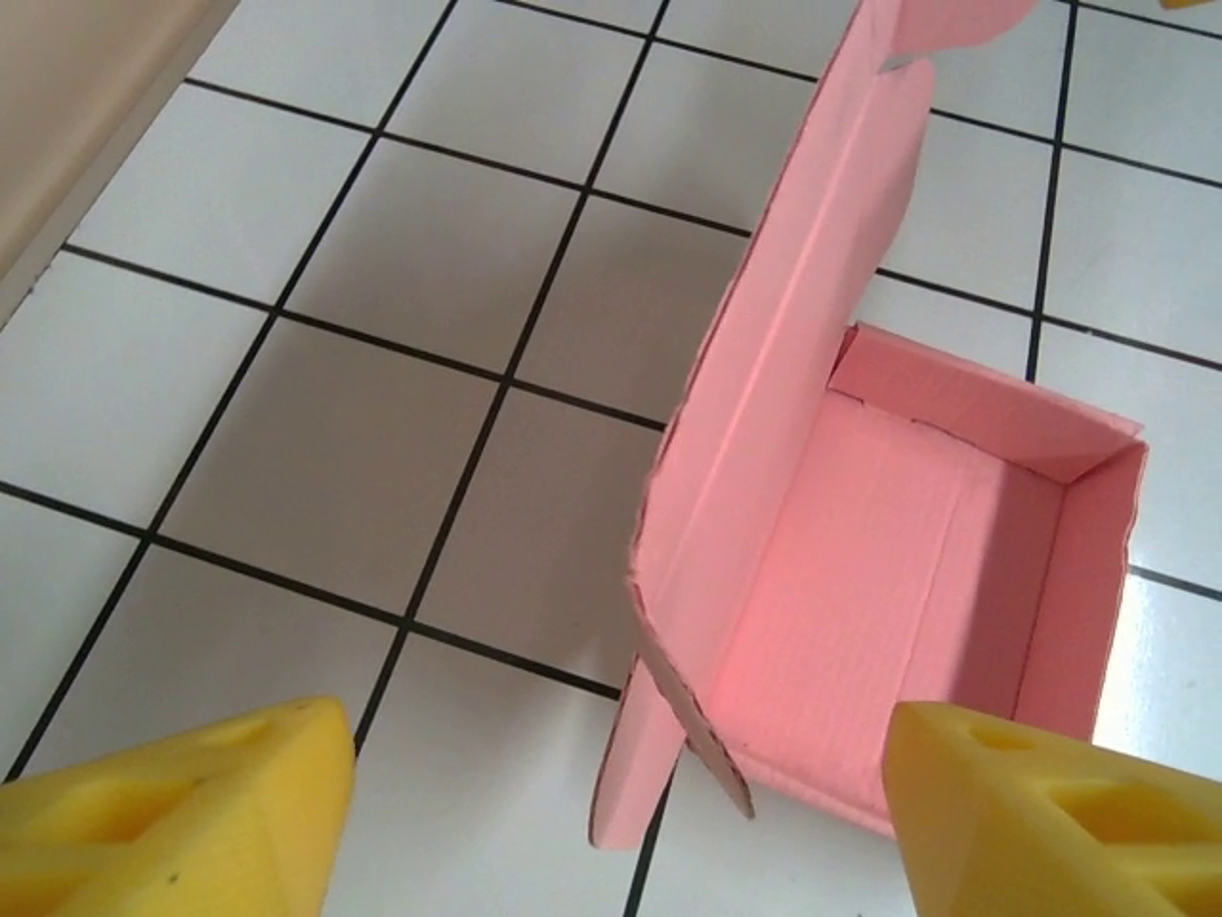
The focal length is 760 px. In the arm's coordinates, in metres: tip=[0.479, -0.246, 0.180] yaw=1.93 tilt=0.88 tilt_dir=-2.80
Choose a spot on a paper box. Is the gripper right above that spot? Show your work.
Paper box: pixel (884, 520)
Spot straight below the gripper: (603, 774)
Error right in the picture ≈ 0.103 m
Error up in the picture ≈ 0.087 m
Picture right, in the arm's axes = (cos(yaw), sin(yaw)) = (cos(1.93), sin(1.93)) = (-0.352, 0.936)
Picture up, in the arm's axes = (-sin(yaw), cos(yaw)) = (-0.936, -0.352)
Move = error right × picture right + error up × picture up = 0.103 × (-0.352, 0.936) + 0.087 × (-0.936, -0.352) = (-0.118, 0.066) m
New position = tip + move = (0.479, -0.246) + (-0.118, 0.066) = (0.361, -0.180) m
Distance to move = √((-0.118)² + 0.066²) = 0.135 m
Lined up (within 0.02 m)? 0.135 ≥ 0.02, so no
